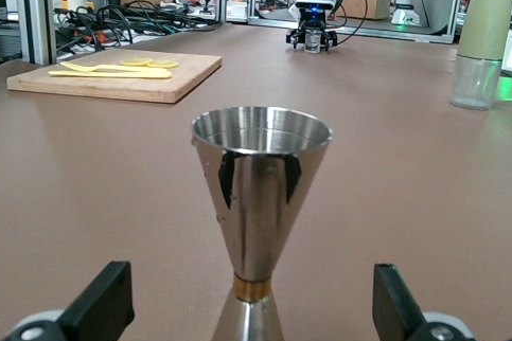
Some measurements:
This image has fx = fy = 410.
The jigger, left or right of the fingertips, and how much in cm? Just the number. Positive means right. +0.5
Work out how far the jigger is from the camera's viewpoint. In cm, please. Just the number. 12.8
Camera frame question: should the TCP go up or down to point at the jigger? up
